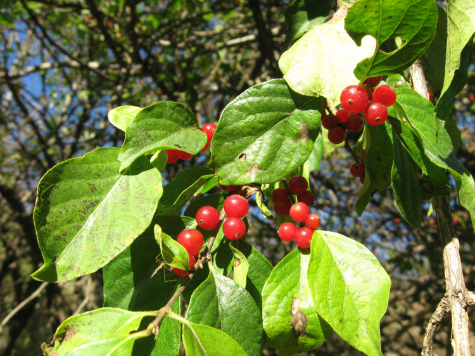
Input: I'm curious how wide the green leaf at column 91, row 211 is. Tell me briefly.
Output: Something like 2.7 cm.
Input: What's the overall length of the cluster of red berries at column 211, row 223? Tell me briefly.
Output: Approximately 2.8 cm.
